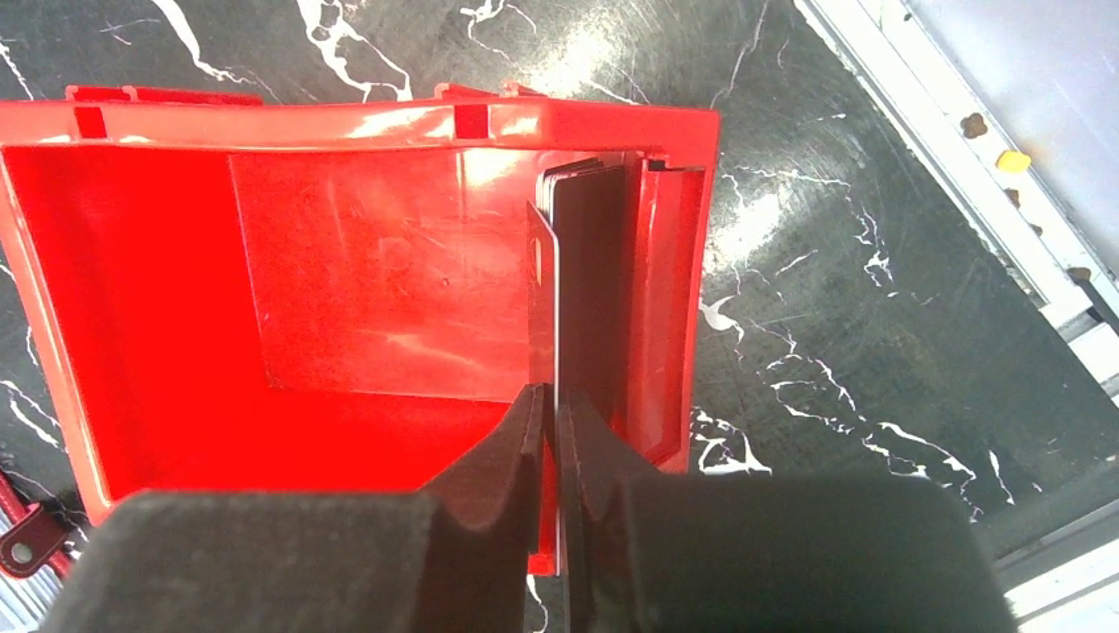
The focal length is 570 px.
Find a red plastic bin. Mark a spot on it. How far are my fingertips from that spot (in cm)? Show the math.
Where the fingertips would meet: at (530, 390), depth ≈ 14.9 cm
Red plastic bin: at (273, 267), depth ≈ 20.8 cm
Ahead = object depth - fingertip depth = 20.8 - 14.9 = 5.9 cm
Right of the fingertips ≈ -9.7 cm
Down from the fingertips ≈ -3.8 cm
Distance = √(ahead² + right² + down²) = √(5.9² + (-9.7)² + (-3.8)²) = 12.0 cm
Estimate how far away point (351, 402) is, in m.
0.214
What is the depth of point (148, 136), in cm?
12.2
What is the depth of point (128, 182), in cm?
15.9
